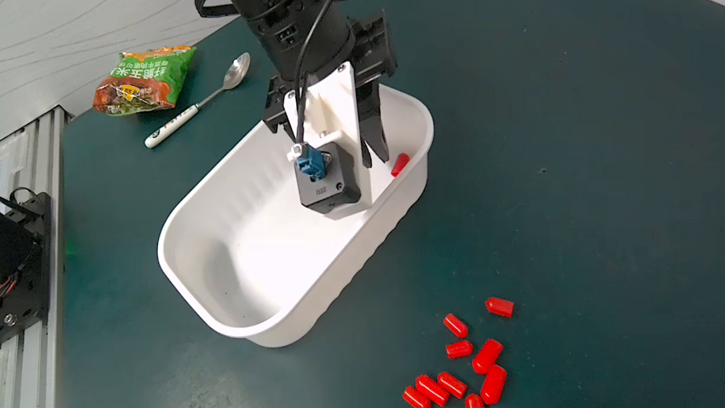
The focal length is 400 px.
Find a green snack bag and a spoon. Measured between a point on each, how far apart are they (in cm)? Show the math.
Green snack bag: pixel (144, 83), depth ≈ 57.6 cm
Spoon: pixel (238, 68), depth ≈ 57.8 cm
Gap across the image ≈ 13.8 cm
Depth gap = 57.8 - 57.6 = 0.2 cm
Straight-line distance = √(gap across the image² + depth gap²) = √(13.8² + 0.2²) = 13.8 cm
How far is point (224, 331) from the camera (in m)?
0.320
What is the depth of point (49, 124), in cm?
68.0
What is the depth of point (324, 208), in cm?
25.0
